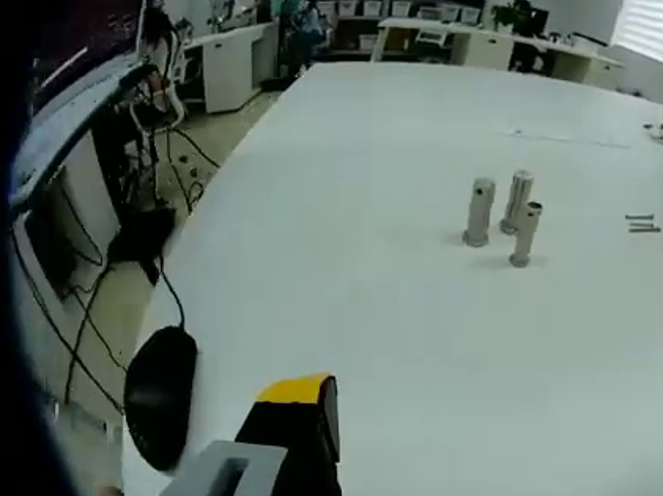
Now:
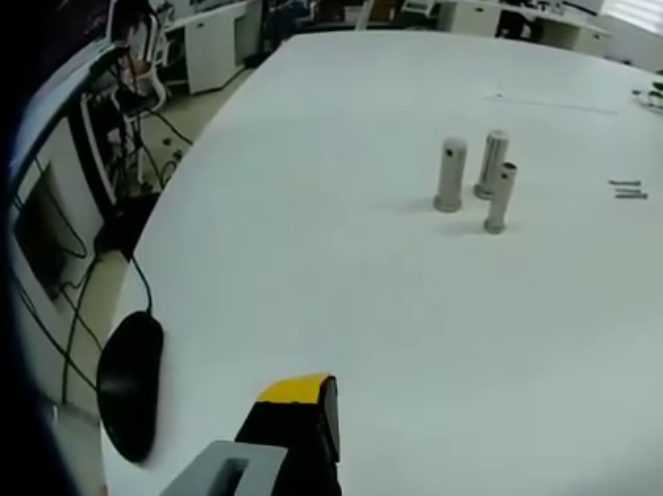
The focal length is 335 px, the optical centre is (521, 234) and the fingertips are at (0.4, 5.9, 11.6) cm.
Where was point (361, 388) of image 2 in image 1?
[376, 404]
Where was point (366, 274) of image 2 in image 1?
[392, 304]
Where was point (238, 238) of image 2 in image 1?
[261, 266]
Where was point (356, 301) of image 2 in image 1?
[380, 327]
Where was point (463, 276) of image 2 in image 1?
[490, 309]
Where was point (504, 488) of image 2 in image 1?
out of view
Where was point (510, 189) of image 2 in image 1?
[535, 226]
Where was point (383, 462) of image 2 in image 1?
[394, 476]
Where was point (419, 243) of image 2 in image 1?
[446, 275]
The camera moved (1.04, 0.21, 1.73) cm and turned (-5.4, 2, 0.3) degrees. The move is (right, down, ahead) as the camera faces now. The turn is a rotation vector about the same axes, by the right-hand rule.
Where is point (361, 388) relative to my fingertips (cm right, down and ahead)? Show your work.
Same point in image 1: (376, 404)
Lens distortion: too large to triangulate
Estimated depth ≈ 16.2 cm
Right of the camera ≈ -9.2 cm
Down from the camera ≈ 8.9 cm
Offset = (right, down, depth) - fingertips = (-9.2, 8.9, 16.2) - (0.4, 5.9, 11.6) = (-9.6, 3.0, 4.6) cm
Between the fingers? no
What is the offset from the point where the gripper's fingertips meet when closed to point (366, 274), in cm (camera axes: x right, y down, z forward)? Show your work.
Same point in image 1: (392, 304)
Lens distortion: too large to triangulate
Estimated depth ≈ 22.1 cm
Right of the camera ≈ -11.2 cm
Down from the camera ≈ 2.9 cm
Offset = (right, down, depth) - fingertips = (-11.2, 2.9, 22.1) - (0.4, 5.9, 11.6) = (-11.6, -3.0, 10.5) cm
Between the fingers? no
